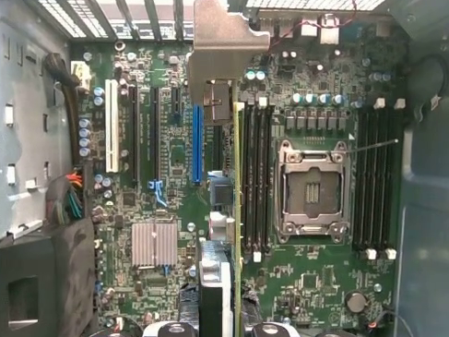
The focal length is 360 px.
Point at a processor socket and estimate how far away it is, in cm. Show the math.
Position in the image: (312, 189)
Endpoints: (311, 234), (313, 150)
Size in pixels = √((313 - 311)² + (234 - 150)²) = 84 px
Physical size ≈ 8.4 cm
Distance from the camera = focal length · physical size / size in pixels = 360 · 8.4 / 84 = 36.0 cm
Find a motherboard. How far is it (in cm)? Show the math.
Position in the image: (320, 125)
Endpoints: (88, 195), (398, 172)
Size in pixels = √((398 - 88)² + (195 - 172)²) = 311 px
Physical size ≈ 31.0 cm
Distance from the camera = focal length · physical size / size in pixels = 360 · 31.0 / 311 = 35.9 cm
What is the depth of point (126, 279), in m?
0.367
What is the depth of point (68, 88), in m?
0.330
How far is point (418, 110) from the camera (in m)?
0.343
